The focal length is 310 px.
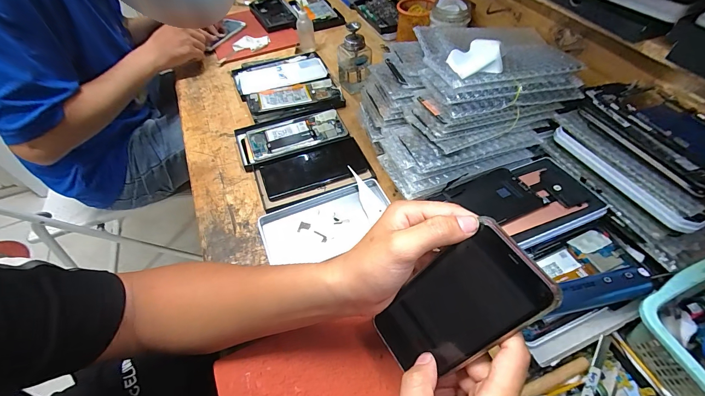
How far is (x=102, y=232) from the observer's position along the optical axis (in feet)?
2.572

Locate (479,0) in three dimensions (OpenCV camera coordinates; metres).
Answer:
(0.231, -0.359, 0.569)

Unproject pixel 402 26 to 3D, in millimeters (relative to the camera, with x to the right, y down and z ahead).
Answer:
(108, -371, 675)

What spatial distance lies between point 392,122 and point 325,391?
338 millimetres

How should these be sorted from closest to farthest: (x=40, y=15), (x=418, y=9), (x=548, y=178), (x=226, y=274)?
1. (x=226, y=274)
2. (x=548, y=178)
3. (x=40, y=15)
4. (x=418, y=9)

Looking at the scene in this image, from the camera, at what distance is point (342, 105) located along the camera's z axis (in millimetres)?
598

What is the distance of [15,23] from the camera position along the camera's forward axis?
44.1 cm

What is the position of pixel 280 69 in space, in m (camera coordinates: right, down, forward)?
(-0.149, -0.266, 0.645)

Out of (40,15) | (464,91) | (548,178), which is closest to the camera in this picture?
(464,91)

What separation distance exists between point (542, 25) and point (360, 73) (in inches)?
11.87

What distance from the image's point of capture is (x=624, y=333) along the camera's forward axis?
1.099ft

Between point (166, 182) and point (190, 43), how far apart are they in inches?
12.58

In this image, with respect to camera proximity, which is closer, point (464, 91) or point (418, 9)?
point (464, 91)

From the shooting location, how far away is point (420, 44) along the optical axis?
44.8cm

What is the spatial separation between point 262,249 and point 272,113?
263 mm

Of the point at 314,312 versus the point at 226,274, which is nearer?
the point at 314,312

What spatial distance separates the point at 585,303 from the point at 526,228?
0.090 meters

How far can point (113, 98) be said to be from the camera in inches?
22.63

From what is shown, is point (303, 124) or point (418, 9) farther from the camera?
point (418, 9)

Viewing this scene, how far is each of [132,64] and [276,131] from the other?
326 mm

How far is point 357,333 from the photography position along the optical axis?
34.4 cm

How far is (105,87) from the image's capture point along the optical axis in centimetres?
56.4

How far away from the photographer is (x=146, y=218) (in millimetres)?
1204
